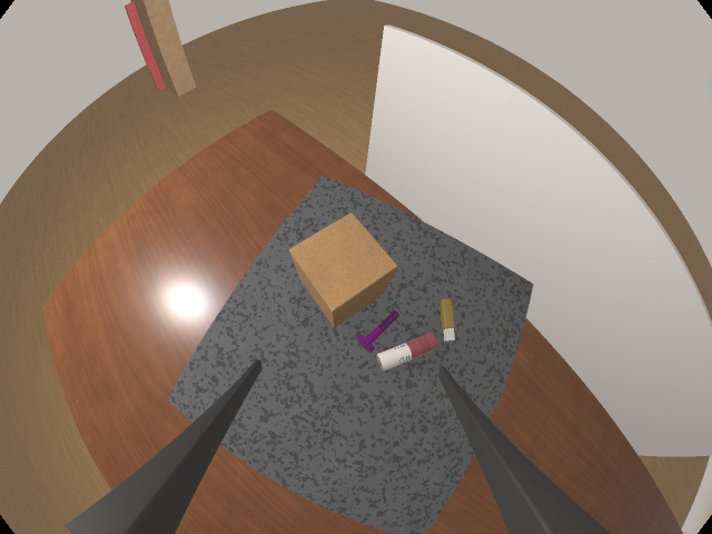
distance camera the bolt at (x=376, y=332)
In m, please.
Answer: 0.30 m
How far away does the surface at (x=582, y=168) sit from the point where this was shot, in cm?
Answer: 39 cm
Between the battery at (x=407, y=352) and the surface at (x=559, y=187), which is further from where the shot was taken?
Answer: the surface at (x=559, y=187)
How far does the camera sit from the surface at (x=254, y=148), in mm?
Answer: 426 mm
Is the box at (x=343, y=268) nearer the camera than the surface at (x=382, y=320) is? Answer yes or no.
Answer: yes
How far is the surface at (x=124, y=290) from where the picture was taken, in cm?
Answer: 31 cm
